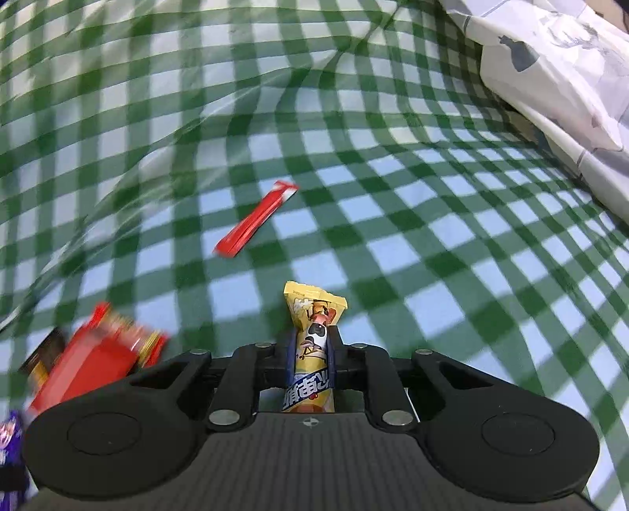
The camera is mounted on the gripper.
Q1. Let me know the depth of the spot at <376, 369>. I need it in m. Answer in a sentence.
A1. The depth of the spot at <376, 369> is 0.080m.

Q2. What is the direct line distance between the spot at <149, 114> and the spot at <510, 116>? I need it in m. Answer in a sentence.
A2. A straight line from the spot at <149, 114> to the spot at <510, 116> would be 0.578m long.

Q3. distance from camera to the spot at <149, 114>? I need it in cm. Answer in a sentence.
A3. The distance from the camera to the spot at <149, 114> is 23.8cm.

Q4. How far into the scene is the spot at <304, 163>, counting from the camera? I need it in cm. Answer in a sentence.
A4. The depth of the spot at <304, 163> is 29.9cm.

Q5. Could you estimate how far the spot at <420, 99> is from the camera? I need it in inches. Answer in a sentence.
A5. The distance from the camera to the spot at <420, 99> is 14.4in.

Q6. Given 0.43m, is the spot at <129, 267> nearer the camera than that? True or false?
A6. true

